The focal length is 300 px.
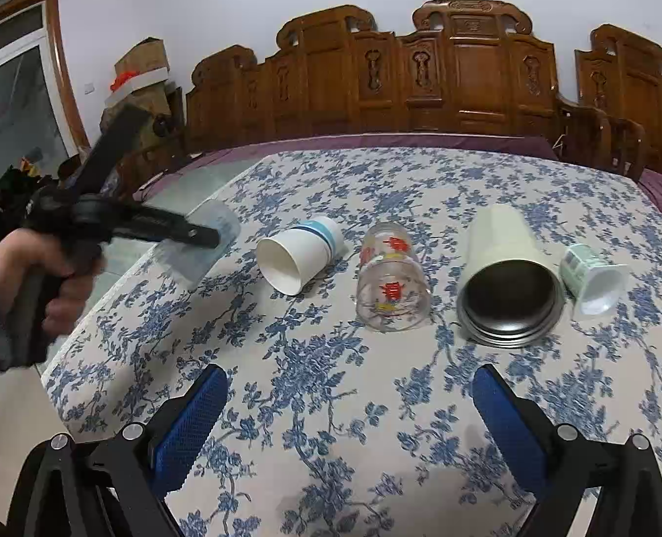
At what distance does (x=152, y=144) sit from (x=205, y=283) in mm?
1721

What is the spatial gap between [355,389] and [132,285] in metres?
0.417

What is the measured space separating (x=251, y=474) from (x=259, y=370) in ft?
0.327

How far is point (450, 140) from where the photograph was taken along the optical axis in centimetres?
101.9

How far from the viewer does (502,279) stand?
23.1cm

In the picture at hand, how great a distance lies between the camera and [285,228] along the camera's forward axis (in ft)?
1.515

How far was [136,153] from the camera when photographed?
4.888 feet

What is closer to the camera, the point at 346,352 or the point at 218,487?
the point at 218,487

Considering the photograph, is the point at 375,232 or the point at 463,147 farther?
the point at 463,147

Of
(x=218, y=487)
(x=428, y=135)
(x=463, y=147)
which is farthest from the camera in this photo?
(x=428, y=135)

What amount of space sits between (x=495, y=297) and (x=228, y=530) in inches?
11.40

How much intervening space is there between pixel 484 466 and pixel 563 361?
0.390 feet

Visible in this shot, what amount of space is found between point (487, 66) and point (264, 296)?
1282 millimetres

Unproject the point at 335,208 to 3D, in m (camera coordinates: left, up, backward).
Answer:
(-0.006, 0.096, -0.477)

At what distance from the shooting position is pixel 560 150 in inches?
32.21

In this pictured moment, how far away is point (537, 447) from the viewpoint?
57mm

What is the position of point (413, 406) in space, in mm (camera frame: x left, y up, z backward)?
(-62, -105, -207)

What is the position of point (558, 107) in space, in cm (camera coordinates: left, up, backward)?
(-87.9, 66.0, -81.2)

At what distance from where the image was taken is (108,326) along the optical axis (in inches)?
14.11

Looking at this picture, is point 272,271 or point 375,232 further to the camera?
point 272,271

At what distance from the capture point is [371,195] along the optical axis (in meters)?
0.491

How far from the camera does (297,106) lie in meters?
1.390

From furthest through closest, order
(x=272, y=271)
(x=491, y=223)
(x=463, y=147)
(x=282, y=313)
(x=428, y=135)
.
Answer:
(x=428, y=135) > (x=463, y=147) > (x=272, y=271) > (x=282, y=313) > (x=491, y=223)
